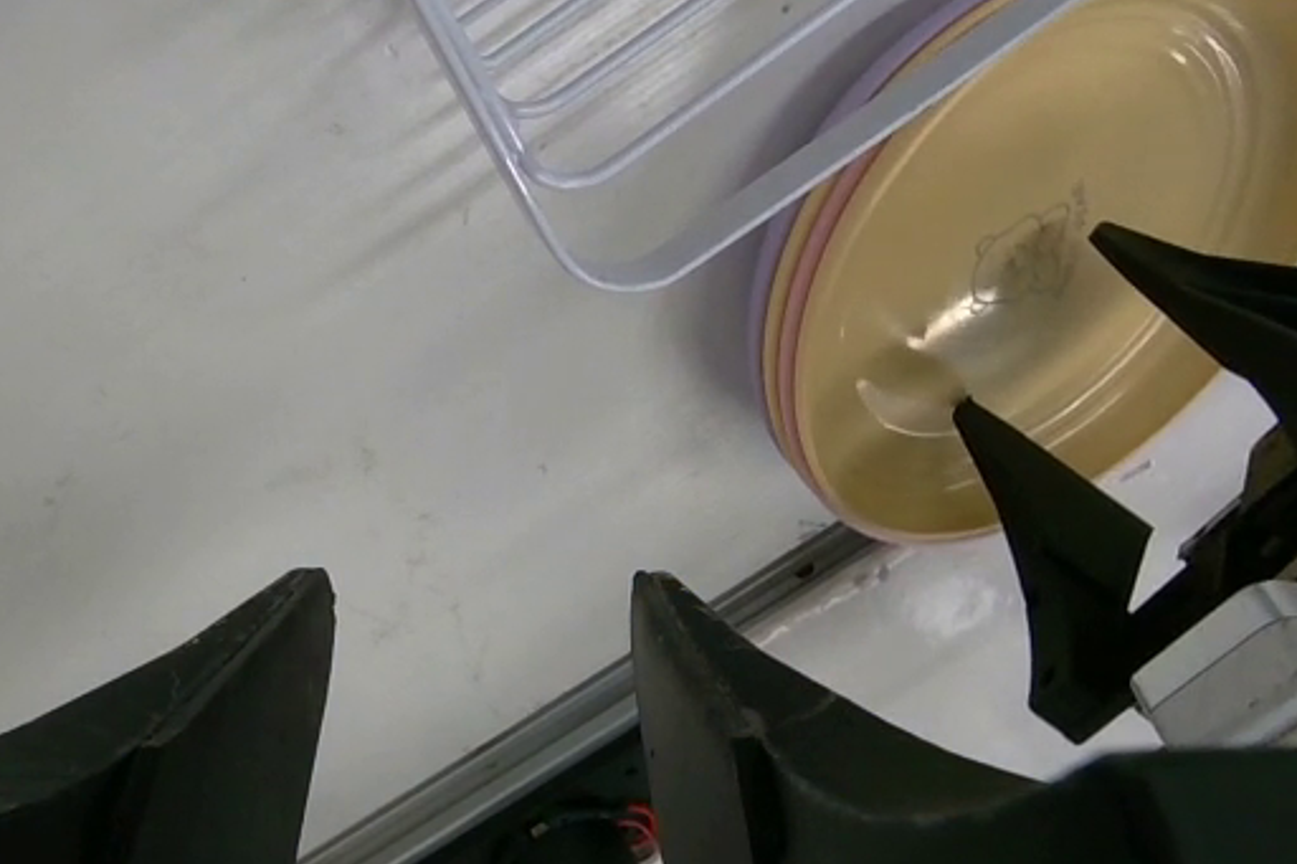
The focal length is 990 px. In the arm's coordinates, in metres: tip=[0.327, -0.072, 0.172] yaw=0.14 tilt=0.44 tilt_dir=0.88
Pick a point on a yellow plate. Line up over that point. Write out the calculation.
Yellow plate: pixel (1156, 112)
Going straight down, the gripper lands at: (303, 240)
Gap right in the image ~ 0.281 m
Gap up in the image ~ 0.014 m
Image right, in the arm's axes = (cos(yaw), sin(yaw)) = (cos(0.14), sin(0.14)) = (0.990, 0.140)
Image up, in the arm's axes = (-sin(yaw), cos(yaw)) = (-0.140, 0.990)
Move = gap right * image right + gap up * image up = 0.281 * (0.990, 0.140) + 0.014 * (-0.140, 0.990) = (0.276, 0.053) m
Goal = tip + move = (0.327, -0.072) + (0.276, 0.053) = (0.603, -0.019) m
Length of the move = sqrt(0.276**2 + 0.053**2) = 0.281 m
Lined up to begin with (within 0.02 m)? 0.281 >= 0.02, so no
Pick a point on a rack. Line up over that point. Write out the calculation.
Rack: pixel (621, 6)
Going straight down, the gripper lands at: (303, 240)
Gap right in the image ~ 0.091 m
Gap up in the image ~ 0.054 m
Image right, in the arm's axes = (cos(yaw), sin(yaw)) = (cos(0.14), sin(0.14)) = (0.990, 0.140)
Image up, in the arm's axes = (-sin(yaw), cos(yaw)) = (-0.140, 0.990)
Move = gap right * image right + gap up * image up = 0.091 * (0.990, 0.140) + 0.054 * (-0.140, 0.990) = (0.083, 0.066) m
Goal = tip + move = (0.327, -0.072) + (0.083, 0.066) = (0.410, -0.006) m
Length of the move = sqrt(0.083**2 + 0.066**2) = 0.106 m
Lined up to begin with (within 0.02 m)? 0.106 >= 0.02, so no
